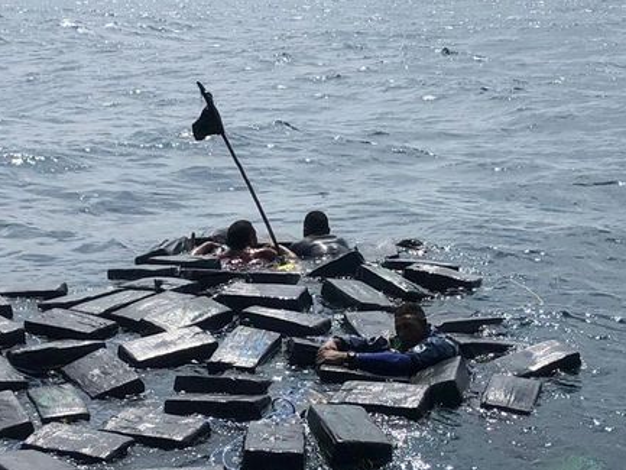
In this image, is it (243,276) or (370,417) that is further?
(243,276)

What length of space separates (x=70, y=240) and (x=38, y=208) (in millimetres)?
3168

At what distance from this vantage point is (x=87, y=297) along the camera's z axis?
13.4 m

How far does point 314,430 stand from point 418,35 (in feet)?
234

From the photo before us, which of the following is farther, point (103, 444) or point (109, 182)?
point (109, 182)

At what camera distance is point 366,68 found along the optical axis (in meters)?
53.2

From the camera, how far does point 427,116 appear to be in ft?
114

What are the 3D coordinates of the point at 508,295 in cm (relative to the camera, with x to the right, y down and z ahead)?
(275, 85, 1404)

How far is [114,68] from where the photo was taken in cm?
5378

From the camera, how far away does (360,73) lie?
168 ft

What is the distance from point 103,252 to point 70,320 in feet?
17.4

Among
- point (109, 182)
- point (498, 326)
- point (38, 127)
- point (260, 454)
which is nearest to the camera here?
point (260, 454)

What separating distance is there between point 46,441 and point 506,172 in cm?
1698

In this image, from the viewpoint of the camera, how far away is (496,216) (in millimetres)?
19349

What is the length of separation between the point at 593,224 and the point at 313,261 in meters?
5.84

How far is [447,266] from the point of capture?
14.7m

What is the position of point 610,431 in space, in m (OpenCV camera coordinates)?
(2.81, 1.85, 9.21)

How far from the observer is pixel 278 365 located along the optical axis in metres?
11.3

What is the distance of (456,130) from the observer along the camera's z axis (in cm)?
3131

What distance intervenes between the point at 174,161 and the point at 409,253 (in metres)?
12.0

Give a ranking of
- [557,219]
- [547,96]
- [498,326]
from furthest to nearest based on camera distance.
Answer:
[547,96] → [557,219] → [498,326]

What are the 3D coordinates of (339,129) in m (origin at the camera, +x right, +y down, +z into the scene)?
(0.86, -3.37, 32.77)

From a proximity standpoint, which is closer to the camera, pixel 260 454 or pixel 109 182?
pixel 260 454
